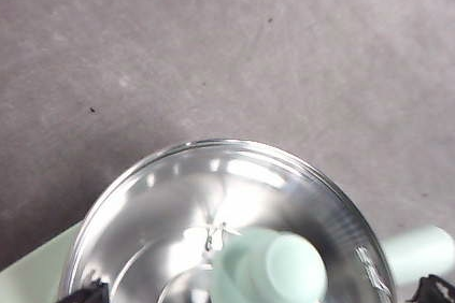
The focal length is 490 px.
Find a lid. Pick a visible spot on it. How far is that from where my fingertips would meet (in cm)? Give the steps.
Where the fingertips would meet: pixel (269, 292), depth ≈ 12.3 cm
Lid: pixel (205, 212), depth ≈ 24.4 cm
Ahead = object depth − fingertip depth = 24.4 − 12.3 = 12.1 cm
Right of the fingertips ≈ -3.1 cm
Down from the fingertips ≈ -1.1 cm
Distance = √(ahead² + right² + down²) = √(12.1² + (-3.1)² + (-1.1)²) = 12.5 cm
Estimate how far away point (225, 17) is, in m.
0.494
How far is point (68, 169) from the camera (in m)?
0.358
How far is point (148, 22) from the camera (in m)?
0.450
